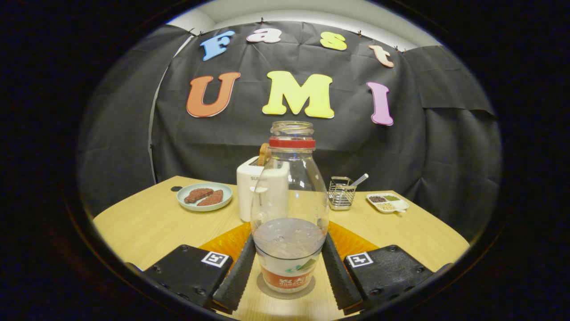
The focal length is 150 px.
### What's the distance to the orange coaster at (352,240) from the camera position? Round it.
9 cm from the camera.

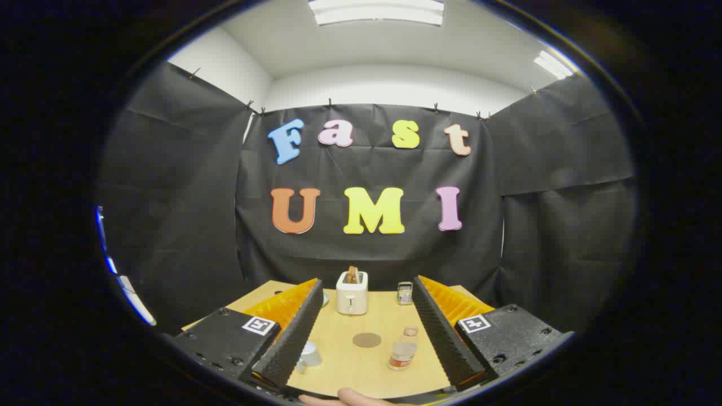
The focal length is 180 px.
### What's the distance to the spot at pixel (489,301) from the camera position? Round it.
97 cm from the camera.

